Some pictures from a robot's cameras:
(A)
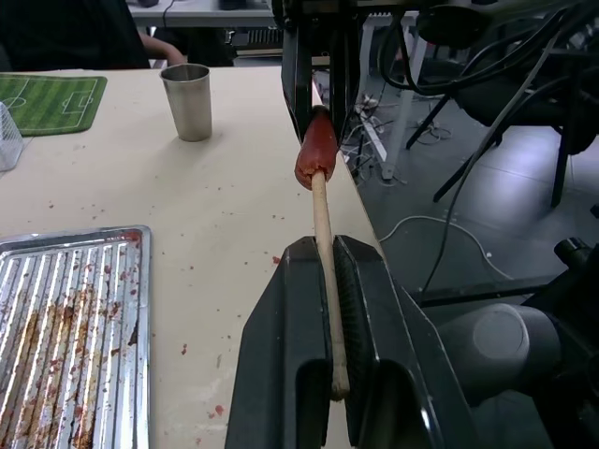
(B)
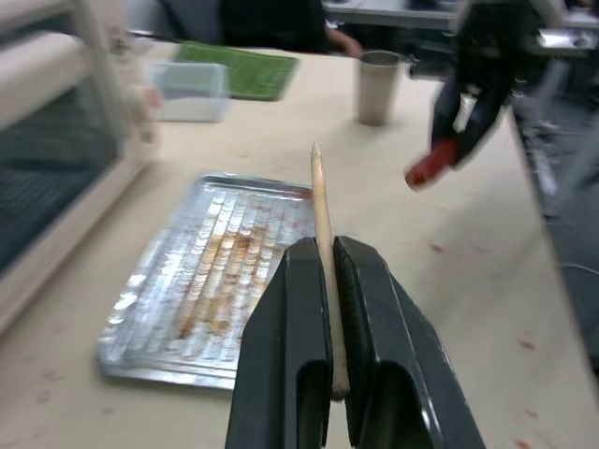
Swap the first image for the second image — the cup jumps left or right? right
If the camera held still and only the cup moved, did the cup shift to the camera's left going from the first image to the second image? no
